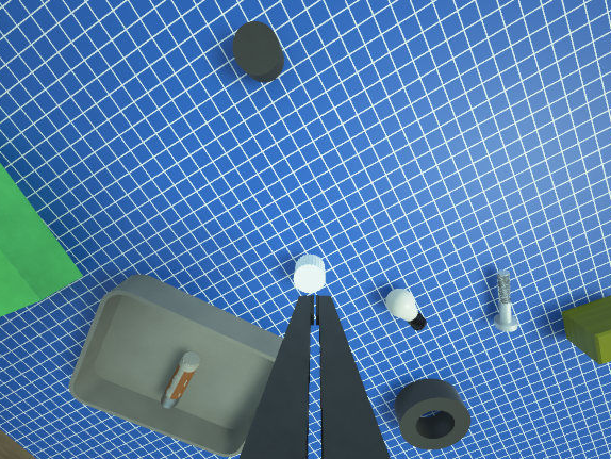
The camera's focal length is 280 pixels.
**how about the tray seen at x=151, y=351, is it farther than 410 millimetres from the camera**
no

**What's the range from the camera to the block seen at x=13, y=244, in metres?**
I'd say 0.186 metres.

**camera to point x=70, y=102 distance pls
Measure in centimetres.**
Roughly 18.3 centimetres.

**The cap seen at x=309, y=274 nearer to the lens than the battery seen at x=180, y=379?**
yes

